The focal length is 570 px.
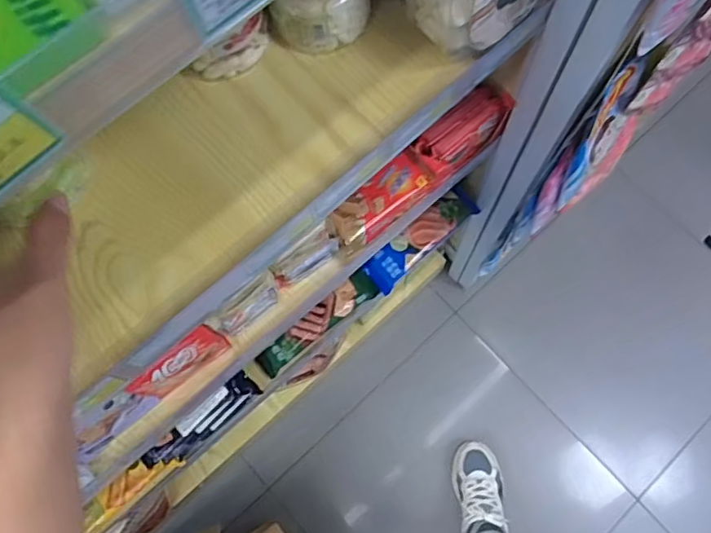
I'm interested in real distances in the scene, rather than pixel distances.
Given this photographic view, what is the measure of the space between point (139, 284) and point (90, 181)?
9.1cm

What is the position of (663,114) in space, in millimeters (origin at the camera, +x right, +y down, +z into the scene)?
(964, -477, 1710)

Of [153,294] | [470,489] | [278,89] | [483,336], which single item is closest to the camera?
[153,294]

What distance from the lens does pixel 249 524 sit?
51.40 inches

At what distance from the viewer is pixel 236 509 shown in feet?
4.27

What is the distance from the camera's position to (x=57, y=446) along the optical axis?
0.29 m

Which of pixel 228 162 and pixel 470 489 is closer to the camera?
pixel 228 162

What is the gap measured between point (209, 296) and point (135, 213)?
0.09 m

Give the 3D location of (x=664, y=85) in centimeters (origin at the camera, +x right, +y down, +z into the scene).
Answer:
(36.1, -21.3, 63.9)

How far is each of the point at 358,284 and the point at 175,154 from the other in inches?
19.38

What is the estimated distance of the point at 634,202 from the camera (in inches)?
63.66

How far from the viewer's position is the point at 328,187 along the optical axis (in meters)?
0.46

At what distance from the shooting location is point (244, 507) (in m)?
1.31

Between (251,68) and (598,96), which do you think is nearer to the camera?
(251,68)

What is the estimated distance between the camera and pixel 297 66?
491 millimetres

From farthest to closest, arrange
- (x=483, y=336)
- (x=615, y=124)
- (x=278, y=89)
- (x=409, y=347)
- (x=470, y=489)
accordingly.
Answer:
(x=483, y=336)
(x=409, y=347)
(x=470, y=489)
(x=615, y=124)
(x=278, y=89)

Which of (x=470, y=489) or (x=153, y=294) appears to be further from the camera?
(x=470, y=489)

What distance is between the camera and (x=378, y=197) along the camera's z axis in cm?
66.6

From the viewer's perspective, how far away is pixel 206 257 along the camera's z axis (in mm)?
450

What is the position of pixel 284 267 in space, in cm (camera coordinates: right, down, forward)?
(-7.5, 0.1, 61.0)

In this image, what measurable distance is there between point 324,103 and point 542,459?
1.76 metres

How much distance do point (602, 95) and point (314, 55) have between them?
0.930 ft

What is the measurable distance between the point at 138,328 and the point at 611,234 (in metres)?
1.66
